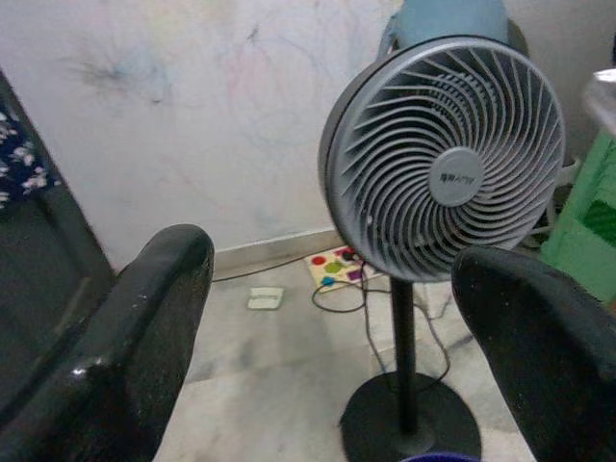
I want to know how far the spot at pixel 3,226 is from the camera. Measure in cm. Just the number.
88.1
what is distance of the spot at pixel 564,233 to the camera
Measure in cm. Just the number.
94.3
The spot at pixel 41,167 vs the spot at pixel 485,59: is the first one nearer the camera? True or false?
False
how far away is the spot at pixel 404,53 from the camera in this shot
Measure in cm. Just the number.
35.5
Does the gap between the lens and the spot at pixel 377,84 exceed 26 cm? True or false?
True
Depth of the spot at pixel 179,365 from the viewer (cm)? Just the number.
8.1
